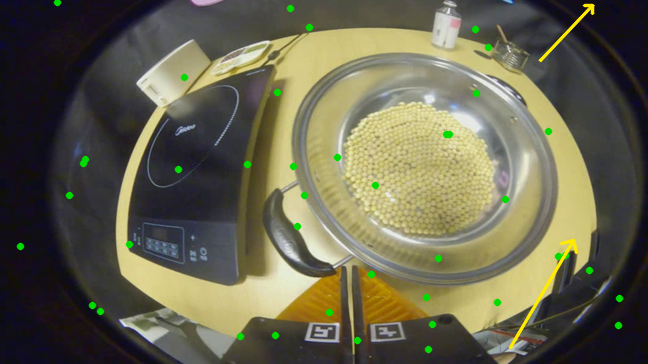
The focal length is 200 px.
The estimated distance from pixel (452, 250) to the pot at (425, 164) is 110mm.
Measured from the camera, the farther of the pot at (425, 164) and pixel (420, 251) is the pot at (425, 164).
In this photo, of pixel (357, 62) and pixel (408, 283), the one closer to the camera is pixel (408, 283).
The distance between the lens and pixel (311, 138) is 181mm.
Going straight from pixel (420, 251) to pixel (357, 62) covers 253mm.
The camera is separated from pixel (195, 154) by 210mm.
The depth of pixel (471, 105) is 192mm.
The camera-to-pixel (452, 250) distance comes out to 147mm.
